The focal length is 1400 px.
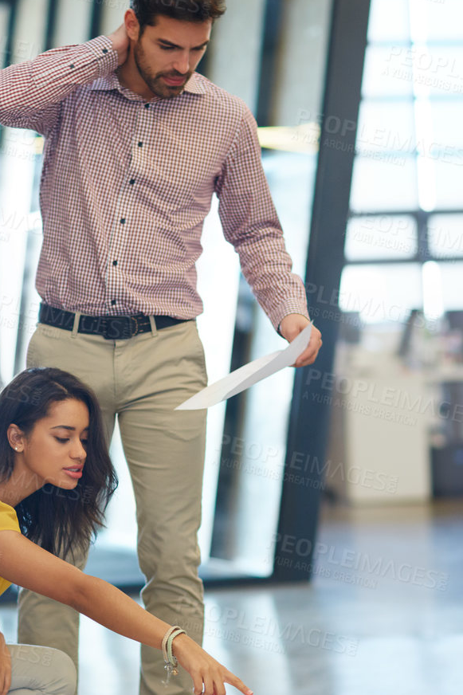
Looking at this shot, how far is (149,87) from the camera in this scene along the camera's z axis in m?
2.76

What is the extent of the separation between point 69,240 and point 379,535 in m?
4.92

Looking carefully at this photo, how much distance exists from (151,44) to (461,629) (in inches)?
105

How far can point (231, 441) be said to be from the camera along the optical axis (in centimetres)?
573

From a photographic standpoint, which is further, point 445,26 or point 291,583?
point 445,26

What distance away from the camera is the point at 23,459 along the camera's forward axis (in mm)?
2487

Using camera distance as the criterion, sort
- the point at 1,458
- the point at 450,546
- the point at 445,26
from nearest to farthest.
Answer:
the point at 1,458
the point at 450,546
the point at 445,26

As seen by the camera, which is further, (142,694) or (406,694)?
(406,694)

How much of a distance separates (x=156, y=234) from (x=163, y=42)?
16.1 inches

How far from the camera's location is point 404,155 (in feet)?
41.4

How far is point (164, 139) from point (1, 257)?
8.13 ft

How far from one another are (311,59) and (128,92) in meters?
2.73

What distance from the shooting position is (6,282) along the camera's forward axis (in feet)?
17.2

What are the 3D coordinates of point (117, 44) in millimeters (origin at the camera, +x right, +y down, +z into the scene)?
(-221, -586, 2708)

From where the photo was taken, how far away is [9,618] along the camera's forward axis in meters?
5.00

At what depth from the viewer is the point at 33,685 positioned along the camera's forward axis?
8.20 ft

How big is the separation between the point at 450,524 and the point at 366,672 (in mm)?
4071

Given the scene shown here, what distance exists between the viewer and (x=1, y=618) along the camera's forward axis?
16.4 ft

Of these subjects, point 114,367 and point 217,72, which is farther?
point 217,72

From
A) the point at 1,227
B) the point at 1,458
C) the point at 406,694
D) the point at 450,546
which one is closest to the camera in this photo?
the point at 1,458

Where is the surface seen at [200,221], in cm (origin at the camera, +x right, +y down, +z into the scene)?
(-7, -27, 297)

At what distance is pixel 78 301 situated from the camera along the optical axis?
9.38ft

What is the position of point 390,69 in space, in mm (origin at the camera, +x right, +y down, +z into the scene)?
(1426, -2504, 12760)
